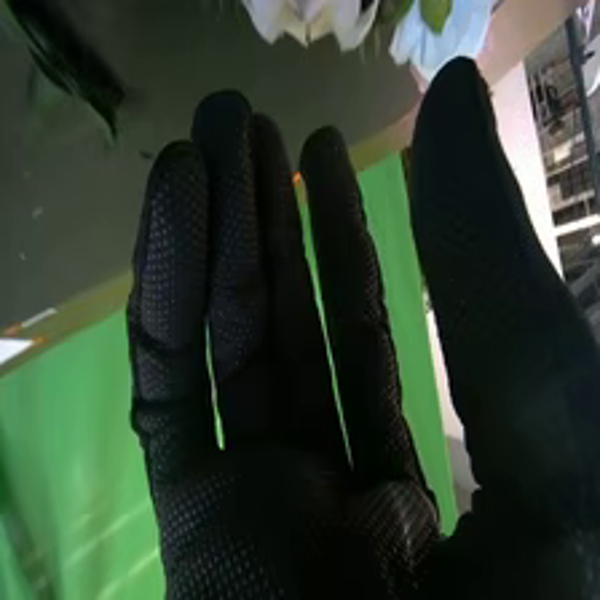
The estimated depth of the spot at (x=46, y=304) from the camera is 254 millimeters.
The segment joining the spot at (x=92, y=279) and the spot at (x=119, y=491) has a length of 1113 millimeters.
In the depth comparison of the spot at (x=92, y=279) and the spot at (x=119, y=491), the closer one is the spot at (x=92, y=279).
